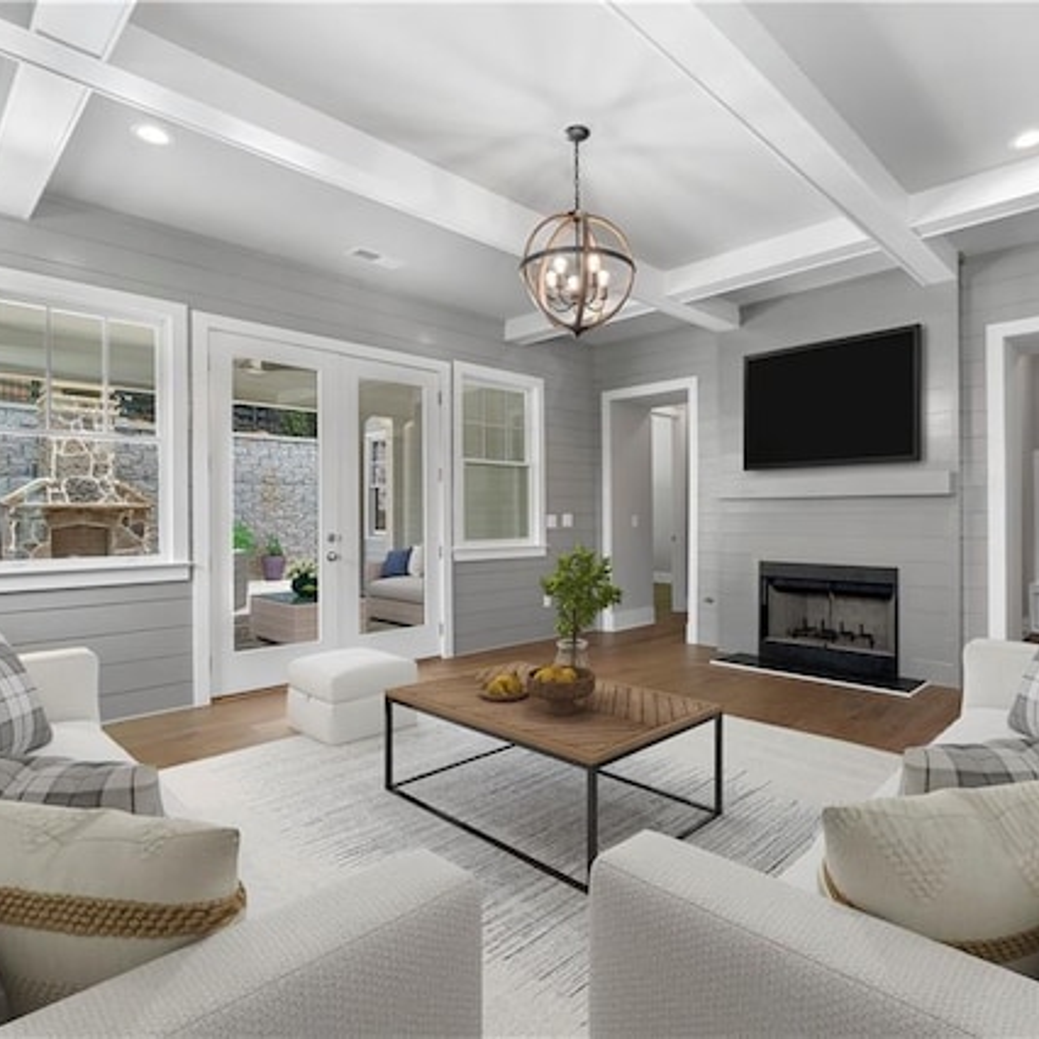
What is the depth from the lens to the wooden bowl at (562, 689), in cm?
260.9
